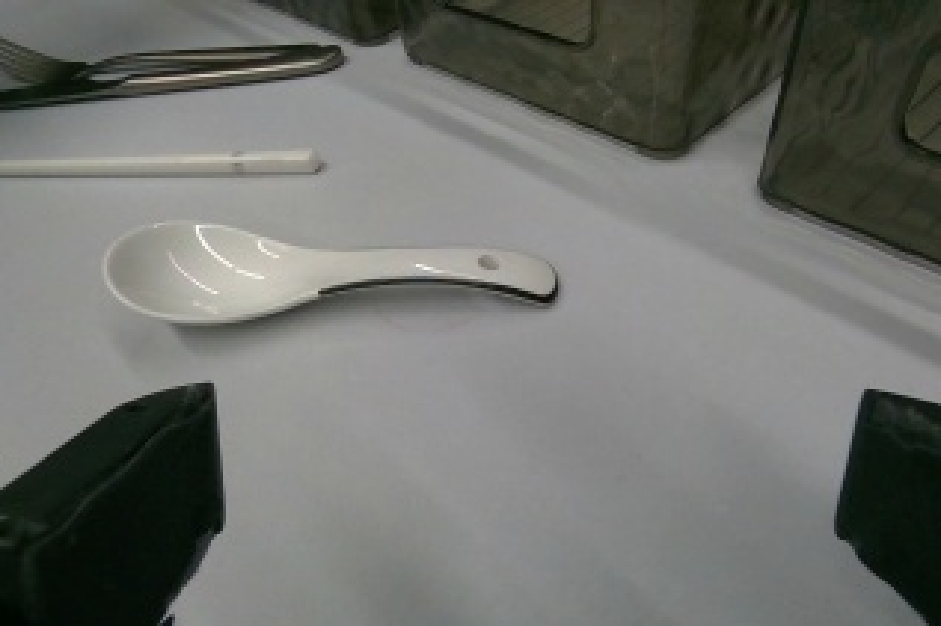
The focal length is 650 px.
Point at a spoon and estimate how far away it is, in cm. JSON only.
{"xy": [194, 274], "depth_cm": 20.2}
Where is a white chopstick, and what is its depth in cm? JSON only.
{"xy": [241, 161], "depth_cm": 25.7}
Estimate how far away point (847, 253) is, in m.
0.18
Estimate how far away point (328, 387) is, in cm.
17.9
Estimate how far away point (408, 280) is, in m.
0.19
